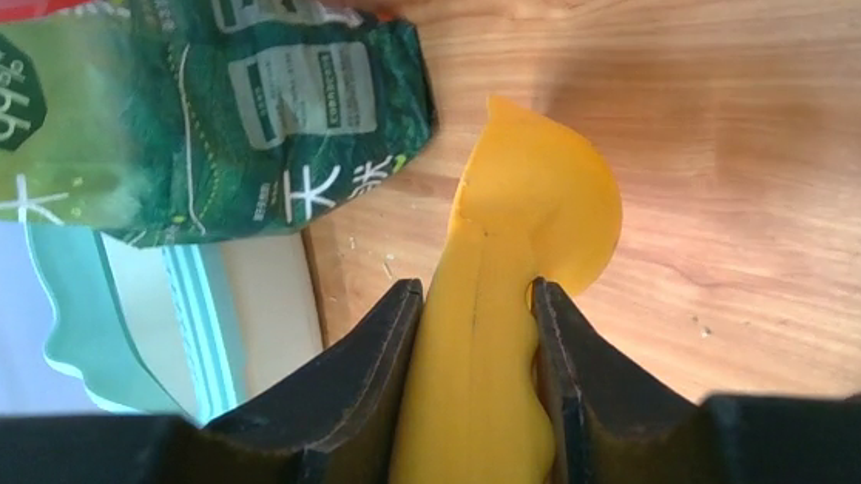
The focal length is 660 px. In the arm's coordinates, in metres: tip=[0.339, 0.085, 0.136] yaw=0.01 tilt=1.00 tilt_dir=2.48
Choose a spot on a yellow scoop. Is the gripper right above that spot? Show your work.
Yellow scoop: at (536, 204)
Going straight down, the gripper lands at: (743, 193)
Offset right in the picture ≈ -0.011 m
Offset up in the picture ≈ 0.011 m
Picture right, in the arm's axes = (cos(yaw), sin(yaw)) = (cos(0.01), sin(0.01)) = (1.000, 0.010)
Picture up, in the arm's axes = (-sin(yaw), cos(yaw)) = (-0.010, 1.000)
Move = offset right × picture right + offset up × picture up = -0.011 × (1.000, 0.010) + 0.011 × (-0.010, 1.000) = (-0.011, 0.011) m
New position = tip + move = (0.339, 0.085) + (-0.011, 0.011) = (0.328, 0.096) m
Length of the move = √((-0.011)² + 0.011²) = 0.016 m
Lined up (within 0.02 m)? 0.016 < 0.02, so yes
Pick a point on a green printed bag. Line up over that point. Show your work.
Green printed bag: at (178, 114)
Going straight down, the gripper lands at: (743, 193)
Offset right in the picture ≈ -0.195 m
Offset up in the picture ≈ 0.016 m
Picture right, in the arm's axes = (cos(yaw), sin(yaw)) = (cos(0.01), sin(0.01)) = (1.000, 0.010)
Picture up, in the arm's axes = (-sin(yaw), cos(yaw)) = (-0.010, 1.000)
Move = offset right × picture right + offset up × picture up = -0.195 × (1.000, 0.010) + 0.016 × (-0.010, 1.000) = (-0.195, 0.014) m
New position = tip + move = (0.339, 0.085) + (-0.195, 0.014) = (0.144, 0.099) m
Length of the move = √((-0.195)² + 0.014²) = 0.196 m
Lined up already (within 0.02 m)? 0.196 ≥ 0.02, so no
